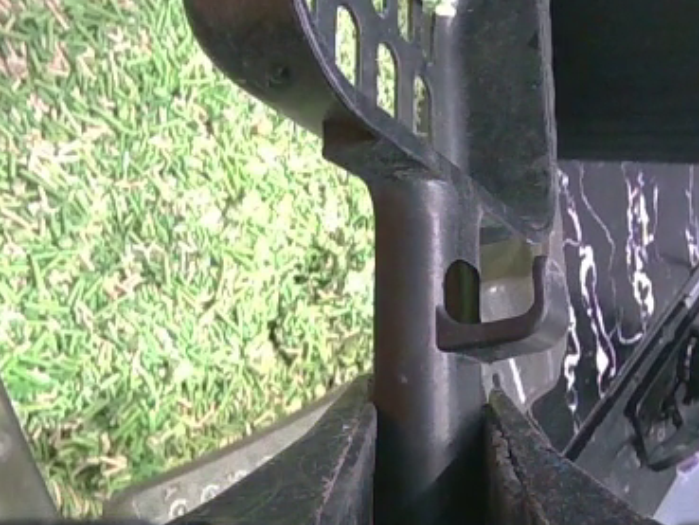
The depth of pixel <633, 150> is 36 centimeters.
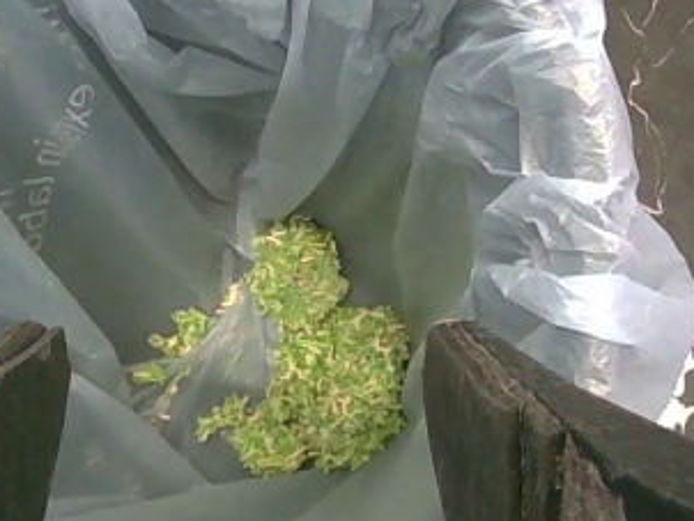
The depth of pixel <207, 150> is 34 centimeters.
